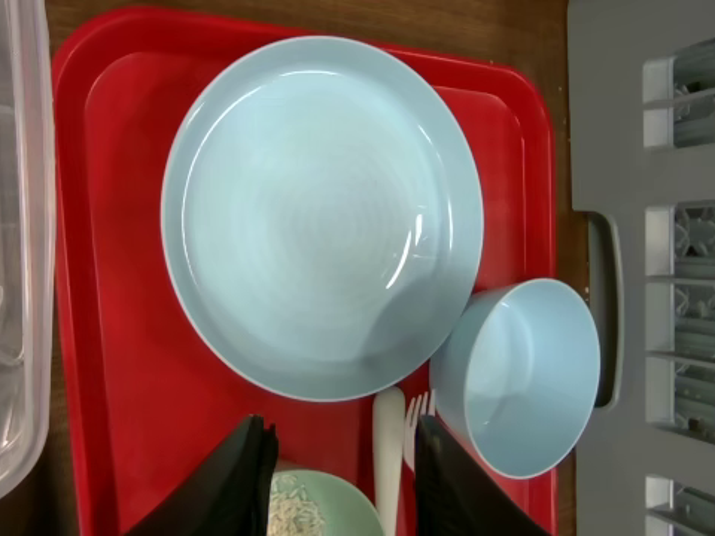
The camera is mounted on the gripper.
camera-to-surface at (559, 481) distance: 378 millimeters
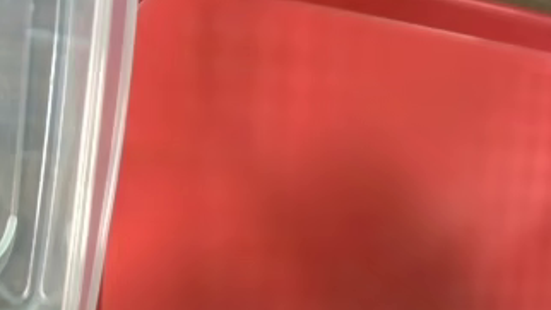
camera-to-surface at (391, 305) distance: 273 millimeters
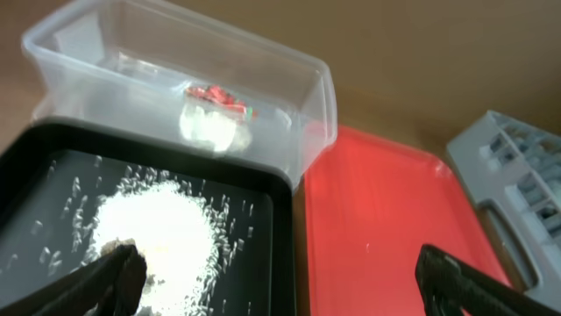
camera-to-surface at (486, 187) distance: 490 millimeters
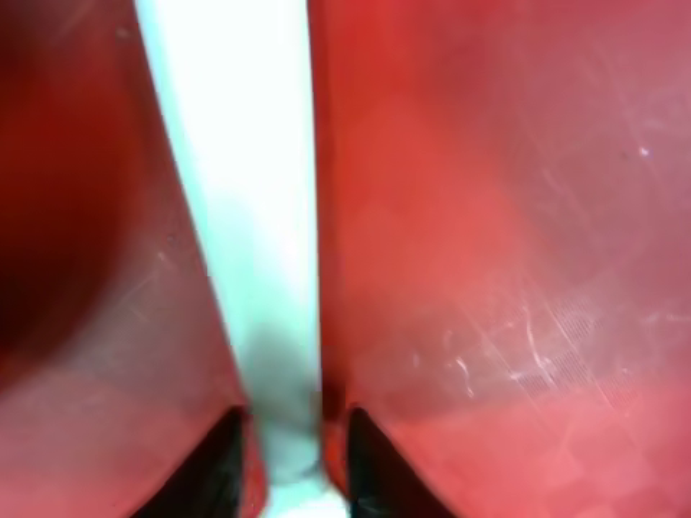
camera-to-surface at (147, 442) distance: 99 millimeters
